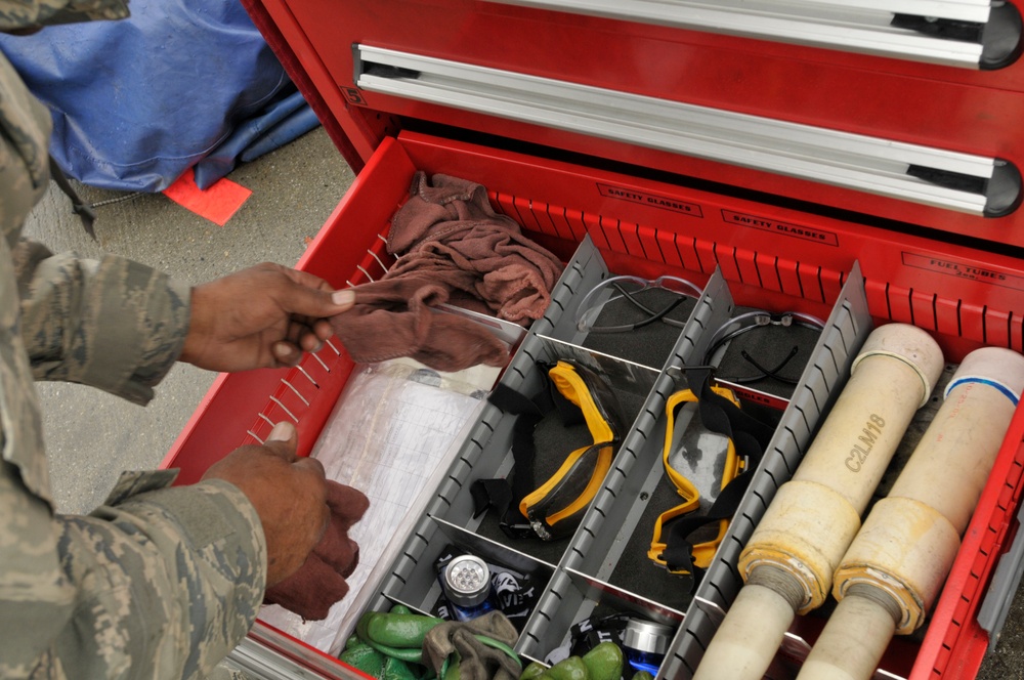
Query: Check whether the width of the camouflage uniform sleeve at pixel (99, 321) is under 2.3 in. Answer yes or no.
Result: no
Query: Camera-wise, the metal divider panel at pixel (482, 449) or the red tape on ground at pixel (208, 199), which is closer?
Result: The metal divider panel is closer.
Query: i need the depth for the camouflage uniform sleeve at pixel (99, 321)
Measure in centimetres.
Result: Its depth is about 127.9 cm.
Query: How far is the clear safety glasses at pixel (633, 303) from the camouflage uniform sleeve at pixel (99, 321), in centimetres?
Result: Looks like 63.6 cm.
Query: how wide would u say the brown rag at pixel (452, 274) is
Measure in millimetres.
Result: My estimate is 226 mm.
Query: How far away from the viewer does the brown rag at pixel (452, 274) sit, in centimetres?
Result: 166.7 cm.
